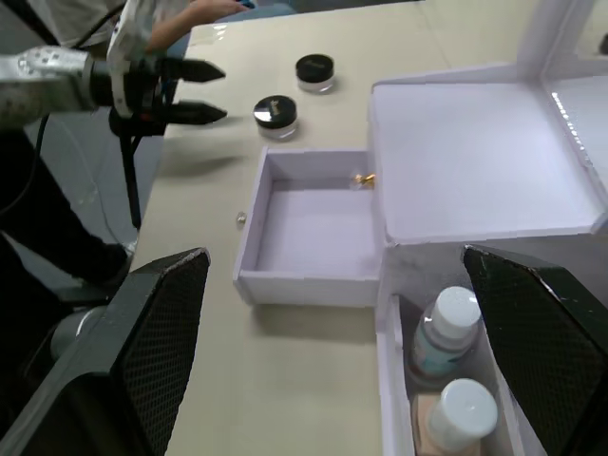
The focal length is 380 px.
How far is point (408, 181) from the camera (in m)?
0.24
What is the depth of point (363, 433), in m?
0.26
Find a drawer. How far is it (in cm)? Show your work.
Location: (311, 246)
Endpoints: (306, 304), (311, 150)
Span in the image = √((311 - 306)² + (304 - 150)²) = 154 px
Physical span ≈ 15.0 cm
Depth = focal length · physical span / span in the image = 380 · 15.0 / 154 = 37.0 cm
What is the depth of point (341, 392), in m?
0.28
